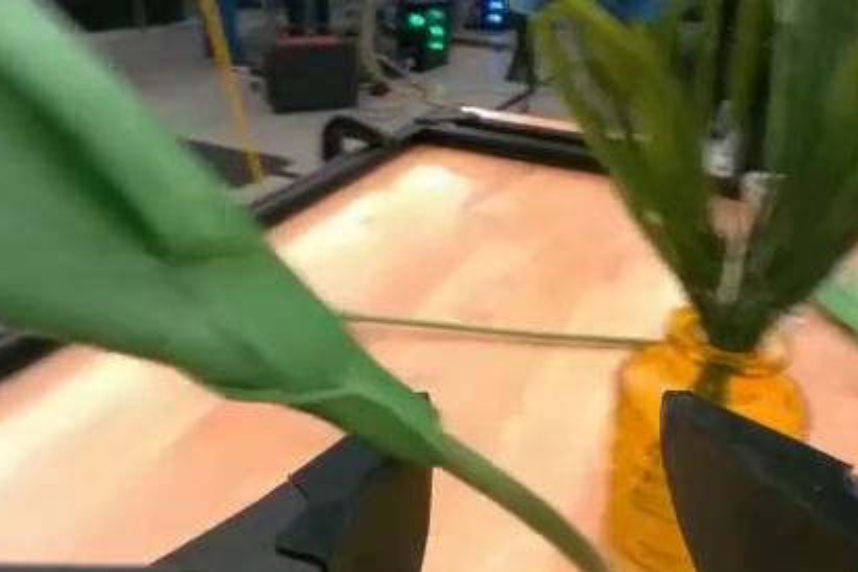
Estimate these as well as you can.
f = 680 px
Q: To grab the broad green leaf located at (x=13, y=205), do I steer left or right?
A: left
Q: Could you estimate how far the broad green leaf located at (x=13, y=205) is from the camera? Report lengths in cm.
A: 5.6 centimeters
